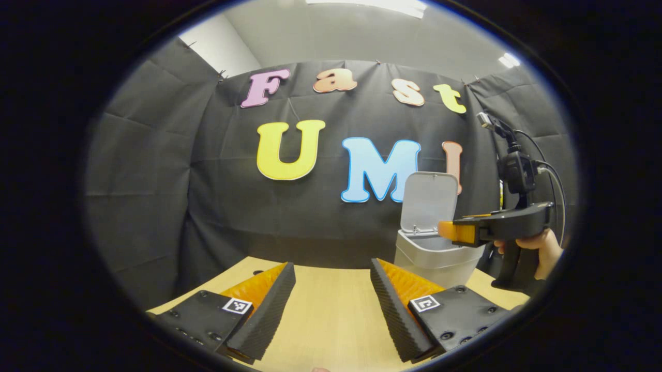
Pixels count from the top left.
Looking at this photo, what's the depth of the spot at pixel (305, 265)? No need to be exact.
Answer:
Seen from the camera, the spot at pixel (305, 265) lies at a depth of 77 centimetres.
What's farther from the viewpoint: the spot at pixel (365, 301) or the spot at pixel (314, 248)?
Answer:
Of the pair the spot at pixel (365, 301) and the spot at pixel (314, 248), the one farther out is the spot at pixel (314, 248).
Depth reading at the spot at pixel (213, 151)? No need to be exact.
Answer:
From the look of it, the spot at pixel (213, 151) is 79 centimetres from the camera.
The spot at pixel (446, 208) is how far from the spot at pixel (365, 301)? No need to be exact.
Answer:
The distance separating the spot at pixel (365, 301) and the spot at pixel (446, 208) is roughly 47 centimetres.
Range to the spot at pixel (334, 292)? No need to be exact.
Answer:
In camera coordinates, the spot at pixel (334, 292) has a depth of 53 centimetres.
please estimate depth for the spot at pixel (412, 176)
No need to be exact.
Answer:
The spot at pixel (412, 176) is at a depth of 47 centimetres.
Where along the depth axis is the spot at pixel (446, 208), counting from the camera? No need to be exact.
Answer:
Measured from the camera, the spot at pixel (446, 208) is 47 centimetres away.
